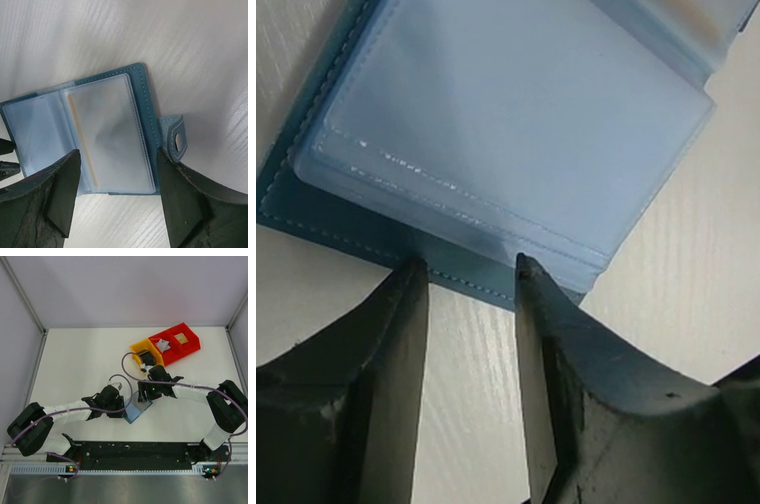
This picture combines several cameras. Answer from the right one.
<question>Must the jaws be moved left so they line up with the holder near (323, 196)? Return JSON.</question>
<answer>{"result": true}</answer>
